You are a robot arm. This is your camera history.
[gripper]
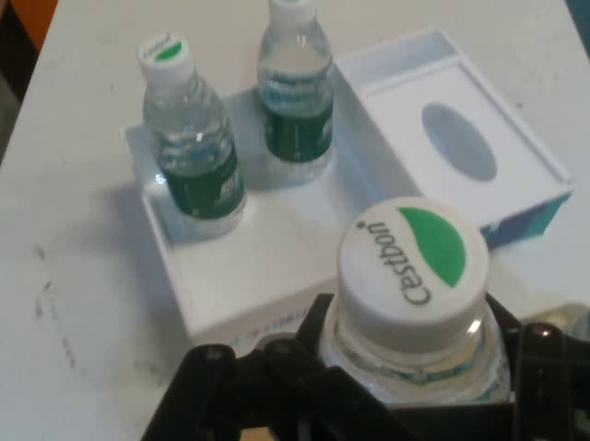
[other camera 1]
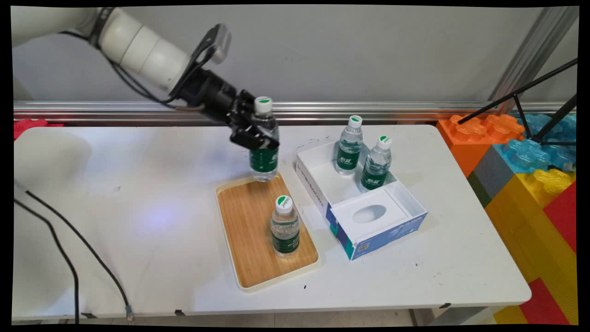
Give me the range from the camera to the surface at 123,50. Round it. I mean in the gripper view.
25 inches
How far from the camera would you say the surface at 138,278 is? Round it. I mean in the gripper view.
19 inches
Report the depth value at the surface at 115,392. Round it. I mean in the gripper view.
16 inches
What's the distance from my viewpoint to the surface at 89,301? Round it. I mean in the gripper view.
18 inches
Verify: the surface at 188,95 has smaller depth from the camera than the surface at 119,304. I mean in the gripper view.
Yep
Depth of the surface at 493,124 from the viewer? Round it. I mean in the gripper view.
18 inches
